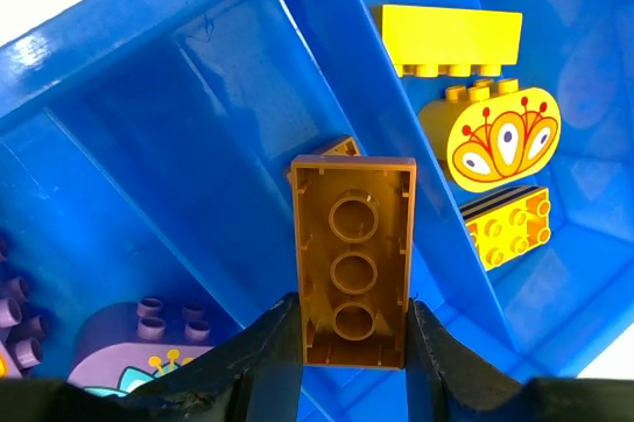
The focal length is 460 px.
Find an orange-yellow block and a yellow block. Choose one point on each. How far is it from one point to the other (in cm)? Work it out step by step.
Orange-yellow block: pixel (506, 227), depth ~ 23.4 cm
Yellow block: pixel (449, 39), depth ~ 16.8 cm
Gap in the image plane ~ 7.7 cm
Depth gap = 23.4 - 16.8 = 6.6 cm
Total distance = sqrt(gap in the image plane**2 + depth gap**2) = sqrt(7.7**2 + 6.6**2) = 10.1 cm
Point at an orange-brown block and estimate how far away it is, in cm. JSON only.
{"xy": [352, 264], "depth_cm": 13.5}
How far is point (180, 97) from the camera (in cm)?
16.5
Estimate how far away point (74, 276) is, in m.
0.169
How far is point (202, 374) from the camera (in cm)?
8.2
